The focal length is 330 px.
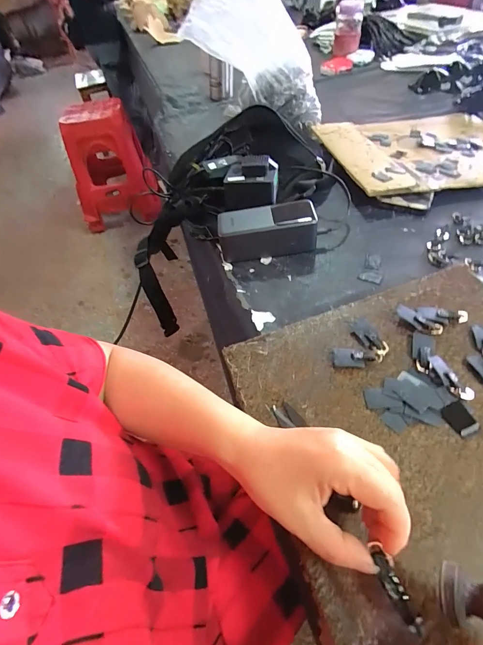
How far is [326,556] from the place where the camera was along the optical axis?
0.19 metres

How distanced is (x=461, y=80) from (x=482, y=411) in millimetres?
897

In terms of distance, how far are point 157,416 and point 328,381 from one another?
0.16 metres

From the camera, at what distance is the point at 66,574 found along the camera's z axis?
0.636 ft

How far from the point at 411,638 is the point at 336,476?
0.382ft

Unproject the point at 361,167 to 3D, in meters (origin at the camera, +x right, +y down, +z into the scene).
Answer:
(0.191, -0.248, 0.536)

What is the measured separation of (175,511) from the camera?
1.042 feet

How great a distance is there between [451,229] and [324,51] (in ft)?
3.66

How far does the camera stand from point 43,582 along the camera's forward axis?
0.19m

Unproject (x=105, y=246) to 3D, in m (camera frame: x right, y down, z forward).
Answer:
(-0.829, -0.460, 2.040)

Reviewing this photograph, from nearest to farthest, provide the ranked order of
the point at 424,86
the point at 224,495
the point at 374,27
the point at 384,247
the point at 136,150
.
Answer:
the point at 224,495, the point at 384,247, the point at 424,86, the point at 374,27, the point at 136,150

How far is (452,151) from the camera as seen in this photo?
23.03 inches

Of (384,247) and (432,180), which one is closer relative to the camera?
(384,247)

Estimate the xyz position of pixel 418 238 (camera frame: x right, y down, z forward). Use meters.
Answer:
(0.240, -0.114, 0.455)

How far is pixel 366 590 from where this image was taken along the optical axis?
0.22 metres

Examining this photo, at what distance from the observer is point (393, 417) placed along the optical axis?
0.28m

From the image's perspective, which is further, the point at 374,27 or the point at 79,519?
the point at 374,27

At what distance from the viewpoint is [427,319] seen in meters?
0.34

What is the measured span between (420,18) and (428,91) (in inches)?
35.72

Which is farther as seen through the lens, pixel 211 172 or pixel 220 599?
pixel 211 172

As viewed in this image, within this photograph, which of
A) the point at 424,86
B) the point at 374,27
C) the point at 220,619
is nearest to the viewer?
the point at 220,619

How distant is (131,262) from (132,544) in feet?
5.78

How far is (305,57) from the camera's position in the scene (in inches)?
25.82
